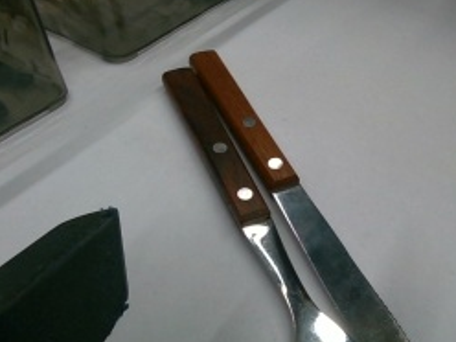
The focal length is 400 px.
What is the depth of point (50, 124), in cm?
18.0
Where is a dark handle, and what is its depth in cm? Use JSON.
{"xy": [243, 199], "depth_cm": 15.0}
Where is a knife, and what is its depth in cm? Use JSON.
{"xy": [376, 331], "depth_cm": 12.6}
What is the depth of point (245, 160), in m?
0.173
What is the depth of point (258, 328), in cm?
12.8
